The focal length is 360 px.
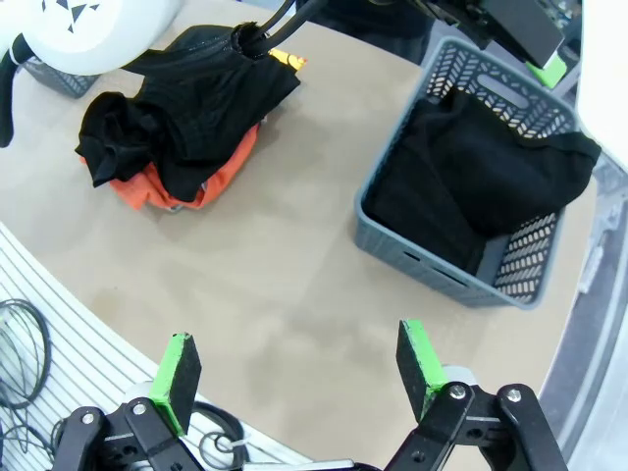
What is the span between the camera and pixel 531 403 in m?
0.081

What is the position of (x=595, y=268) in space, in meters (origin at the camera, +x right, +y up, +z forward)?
(1.321, -0.111, 1.309)

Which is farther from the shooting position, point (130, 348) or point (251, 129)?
point (130, 348)

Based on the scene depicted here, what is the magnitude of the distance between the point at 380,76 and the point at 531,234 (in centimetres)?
33.6

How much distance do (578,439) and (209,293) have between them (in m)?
1.724

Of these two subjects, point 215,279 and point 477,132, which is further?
point 215,279

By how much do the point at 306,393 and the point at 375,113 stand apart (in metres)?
0.405

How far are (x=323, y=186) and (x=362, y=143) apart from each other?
3.51 inches

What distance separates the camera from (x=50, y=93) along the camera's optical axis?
531mm

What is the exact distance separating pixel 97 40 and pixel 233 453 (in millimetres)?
576

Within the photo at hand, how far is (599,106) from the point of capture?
54.6 centimetres

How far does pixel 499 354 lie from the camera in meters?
0.423

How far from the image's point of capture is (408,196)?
355mm

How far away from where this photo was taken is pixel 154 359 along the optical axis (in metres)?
0.420

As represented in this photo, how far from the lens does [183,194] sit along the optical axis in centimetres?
41.3

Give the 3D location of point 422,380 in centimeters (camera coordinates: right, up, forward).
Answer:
(3.4, -4.3, 10.5)

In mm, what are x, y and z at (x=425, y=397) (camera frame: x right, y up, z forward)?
(35, -48, 102)

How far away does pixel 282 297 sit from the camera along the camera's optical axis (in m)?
0.442

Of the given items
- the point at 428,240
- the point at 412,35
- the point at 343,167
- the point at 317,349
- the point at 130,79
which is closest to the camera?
the point at 428,240

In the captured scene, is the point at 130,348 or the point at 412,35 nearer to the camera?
the point at 130,348

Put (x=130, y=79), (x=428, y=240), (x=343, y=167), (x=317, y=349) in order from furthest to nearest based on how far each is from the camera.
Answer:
(x=130, y=79)
(x=343, y=167)
(x=317, y=349)
(x=428, y=240)

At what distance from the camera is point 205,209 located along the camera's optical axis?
46.9 centimetres

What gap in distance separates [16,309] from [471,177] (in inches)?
33.69
